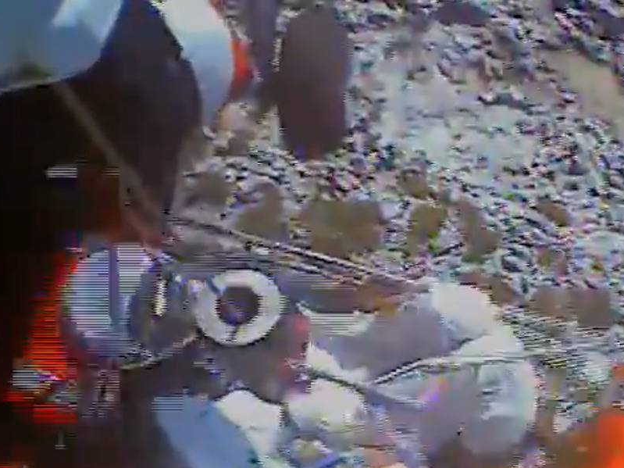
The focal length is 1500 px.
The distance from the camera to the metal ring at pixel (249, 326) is 2.63 m.
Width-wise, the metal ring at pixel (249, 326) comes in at 0.16 m.
